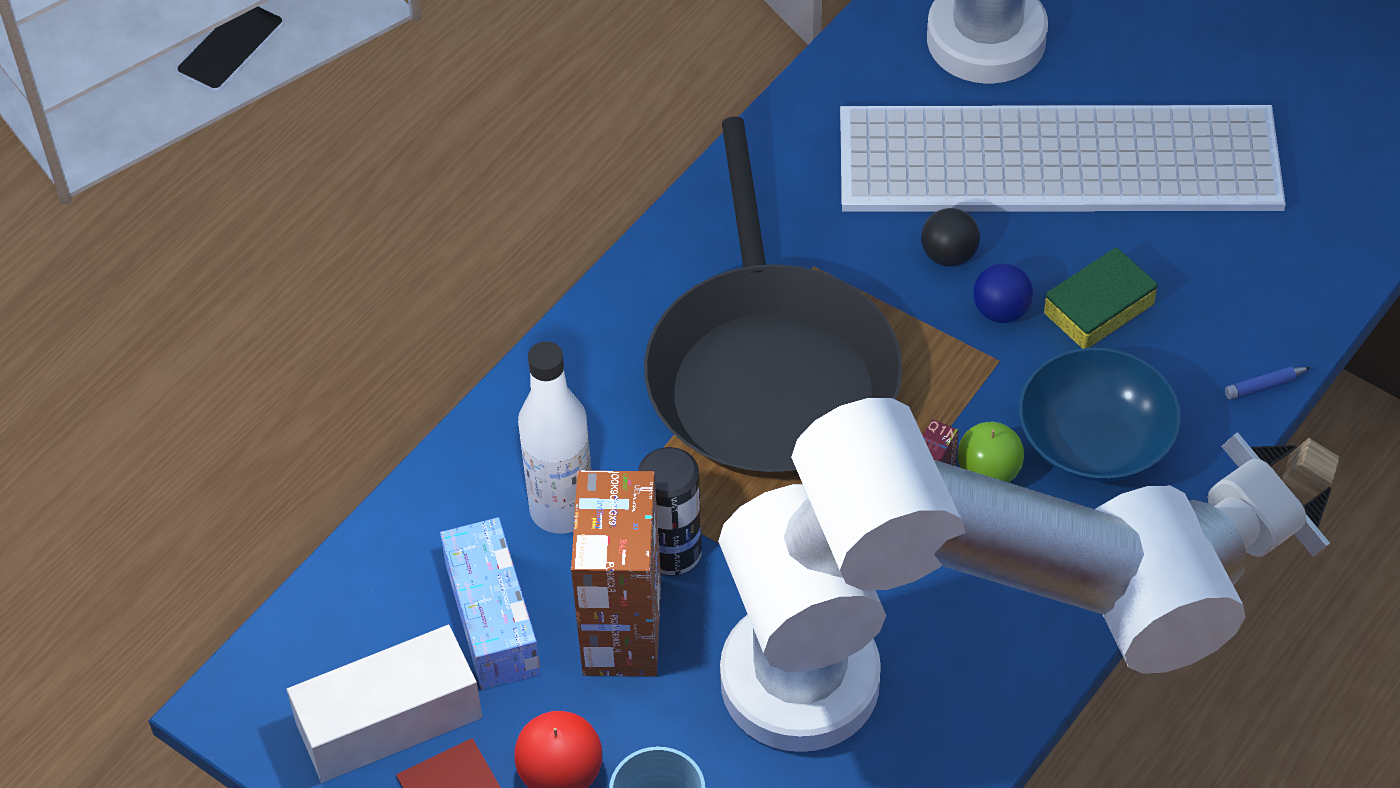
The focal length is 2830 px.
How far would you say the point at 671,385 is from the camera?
2664 millimetres

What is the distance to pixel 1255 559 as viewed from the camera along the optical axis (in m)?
3.313

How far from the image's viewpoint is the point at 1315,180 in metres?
2.806

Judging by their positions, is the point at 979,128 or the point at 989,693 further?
the point at 979,128

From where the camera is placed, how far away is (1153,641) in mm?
2291

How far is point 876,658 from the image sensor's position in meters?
2.455

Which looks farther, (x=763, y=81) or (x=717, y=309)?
(x=763, y=81)

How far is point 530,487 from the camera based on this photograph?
2.540m

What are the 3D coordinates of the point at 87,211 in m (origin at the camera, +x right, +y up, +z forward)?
(-0.793, 0.236, 3.664)

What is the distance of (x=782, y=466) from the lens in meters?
2.612

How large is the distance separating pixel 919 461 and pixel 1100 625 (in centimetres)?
35.6

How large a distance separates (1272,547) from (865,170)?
24.64 inches

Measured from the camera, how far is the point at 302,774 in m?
2.439

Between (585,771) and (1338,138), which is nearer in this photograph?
(585,771)

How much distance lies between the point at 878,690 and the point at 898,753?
0.058 m

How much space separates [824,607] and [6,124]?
1.874m

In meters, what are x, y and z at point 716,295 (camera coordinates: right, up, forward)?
(0.016, 0.094, 2.698)
